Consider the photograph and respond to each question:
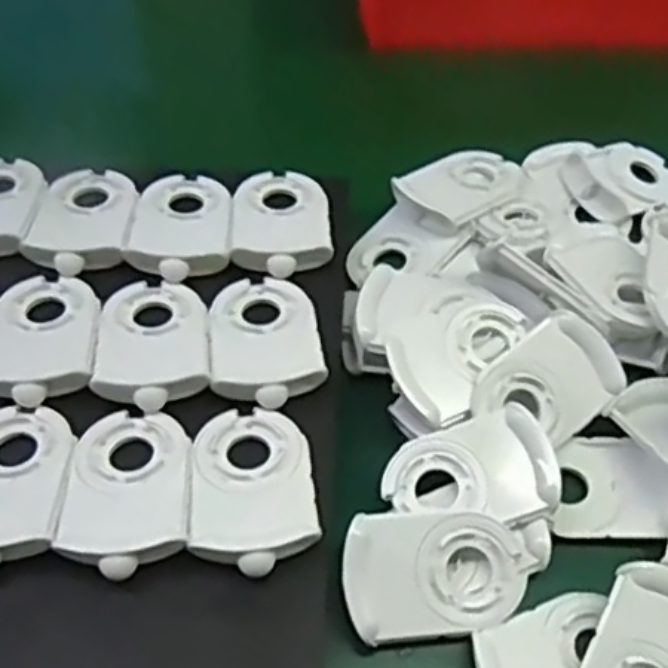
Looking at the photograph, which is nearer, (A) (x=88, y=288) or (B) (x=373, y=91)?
(A) (x=88, y=288)

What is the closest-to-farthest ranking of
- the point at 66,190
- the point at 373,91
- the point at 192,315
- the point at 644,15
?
the point at 192,315 < the point at 66,190 < the point at 644,15 < the point at 373,91

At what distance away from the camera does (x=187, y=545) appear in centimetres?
37.0

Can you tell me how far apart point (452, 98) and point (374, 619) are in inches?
50.18

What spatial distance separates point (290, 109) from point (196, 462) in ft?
3.773

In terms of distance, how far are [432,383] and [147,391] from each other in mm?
146

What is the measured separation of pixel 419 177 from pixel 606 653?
0.313m

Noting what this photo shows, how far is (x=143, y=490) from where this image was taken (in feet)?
1.284

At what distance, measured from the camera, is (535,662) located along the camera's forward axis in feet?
1.226

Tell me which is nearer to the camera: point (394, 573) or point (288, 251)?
point (394, 573)

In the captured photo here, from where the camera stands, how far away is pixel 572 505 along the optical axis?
16.73 inches

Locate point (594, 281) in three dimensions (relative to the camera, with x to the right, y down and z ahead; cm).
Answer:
(15.2, -3.1, 49.7)

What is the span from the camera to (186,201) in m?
0.532

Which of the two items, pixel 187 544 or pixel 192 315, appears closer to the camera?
pixel 187 544

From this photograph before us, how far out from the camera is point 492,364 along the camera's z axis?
1.476ft

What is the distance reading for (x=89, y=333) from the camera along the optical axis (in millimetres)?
449

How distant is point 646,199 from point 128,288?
1.127 feet

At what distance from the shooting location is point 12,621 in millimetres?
359

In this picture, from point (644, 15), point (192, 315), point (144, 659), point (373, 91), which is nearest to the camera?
point (144, 659)

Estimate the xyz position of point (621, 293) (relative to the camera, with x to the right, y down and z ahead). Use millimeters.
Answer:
(167, -24, 493)

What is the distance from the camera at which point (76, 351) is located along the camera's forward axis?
440 millimetres

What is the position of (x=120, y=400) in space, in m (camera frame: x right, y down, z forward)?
(-0.107, 0.033, 0.425)

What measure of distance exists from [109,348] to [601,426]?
0.265 meters
